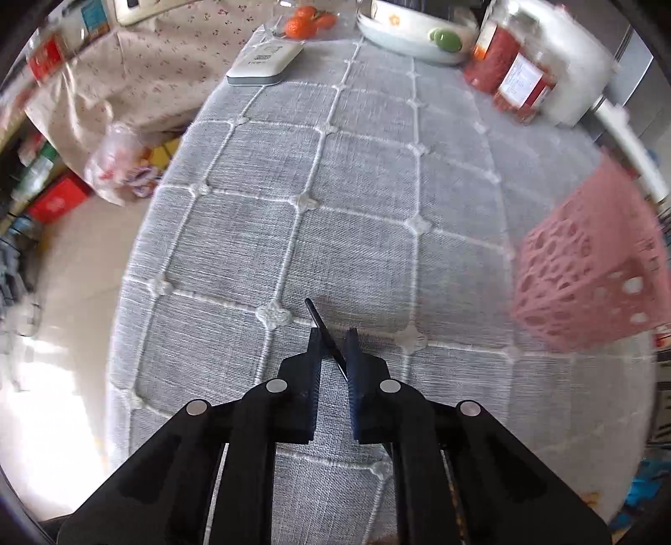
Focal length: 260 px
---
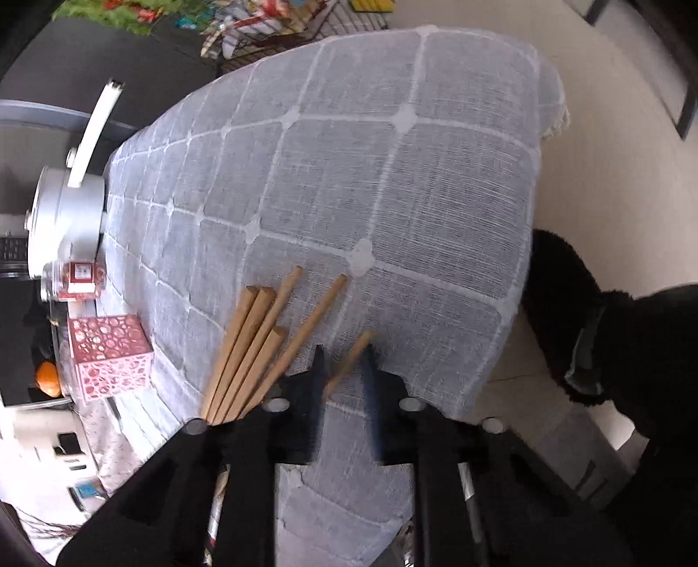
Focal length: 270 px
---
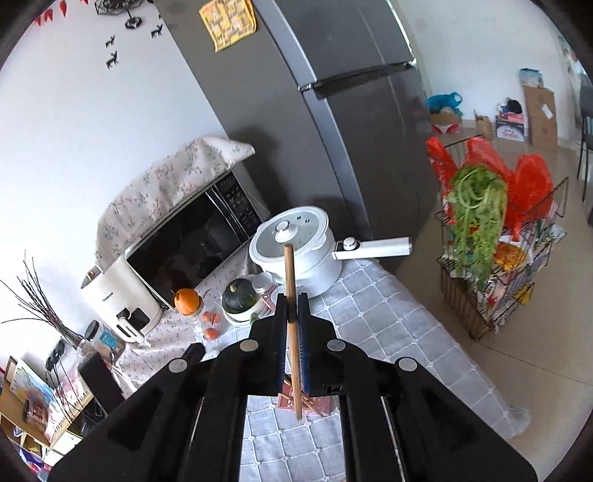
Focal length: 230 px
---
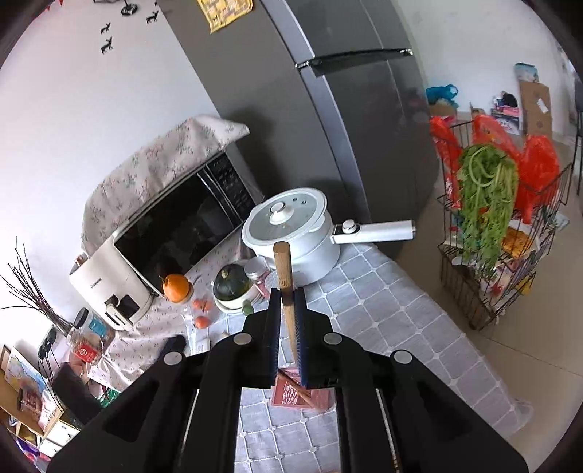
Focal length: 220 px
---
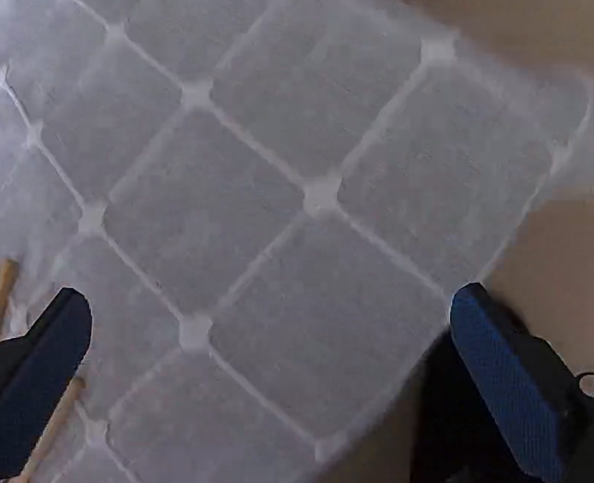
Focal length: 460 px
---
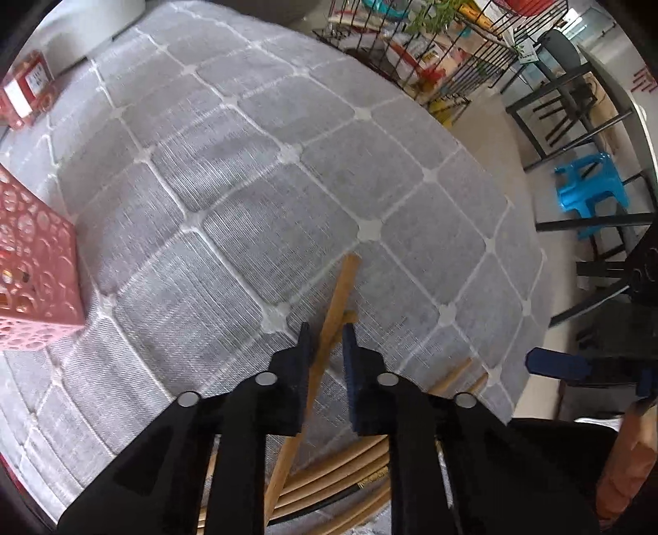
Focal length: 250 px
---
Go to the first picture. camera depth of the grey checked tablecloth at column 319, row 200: 15.2cm
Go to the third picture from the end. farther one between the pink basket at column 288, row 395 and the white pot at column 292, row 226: The white pot
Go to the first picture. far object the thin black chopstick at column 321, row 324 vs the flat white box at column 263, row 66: The flat white box
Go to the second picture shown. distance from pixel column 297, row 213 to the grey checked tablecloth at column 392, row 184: 5.2cm
